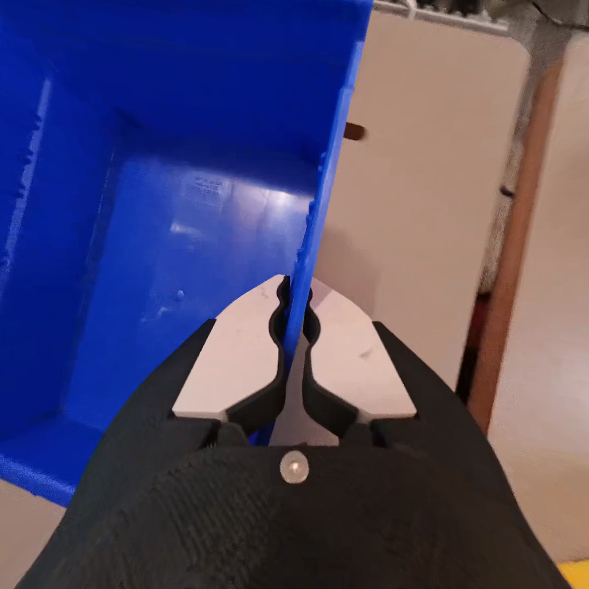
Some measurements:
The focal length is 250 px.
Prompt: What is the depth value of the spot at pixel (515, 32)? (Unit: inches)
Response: 42.8 inches.

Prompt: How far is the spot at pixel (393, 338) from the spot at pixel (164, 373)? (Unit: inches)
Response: 3.0 inches.

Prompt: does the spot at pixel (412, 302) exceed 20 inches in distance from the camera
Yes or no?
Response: No.

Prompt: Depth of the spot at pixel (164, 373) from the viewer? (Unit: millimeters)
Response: 74 millimeters.

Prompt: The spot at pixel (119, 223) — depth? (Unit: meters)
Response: 0.217 meters.

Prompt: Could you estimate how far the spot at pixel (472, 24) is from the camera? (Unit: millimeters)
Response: 1077 millimeters.

